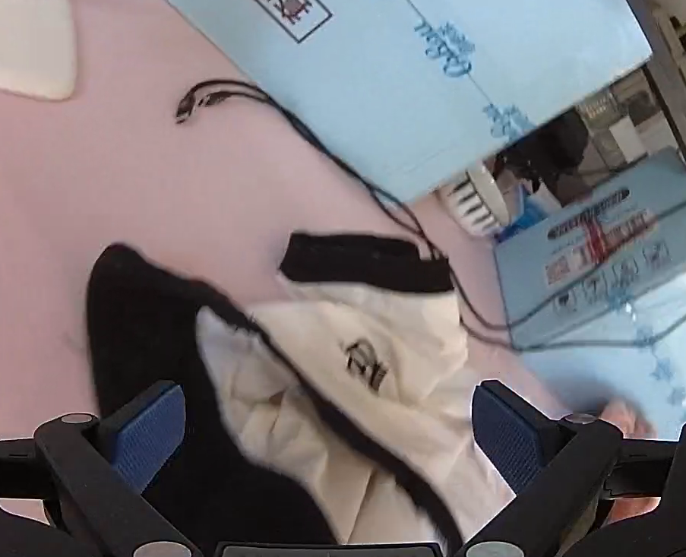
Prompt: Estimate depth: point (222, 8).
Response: 386 mm

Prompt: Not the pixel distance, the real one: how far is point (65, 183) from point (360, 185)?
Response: 294 mm

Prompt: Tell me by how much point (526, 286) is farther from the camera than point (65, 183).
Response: 408 mm

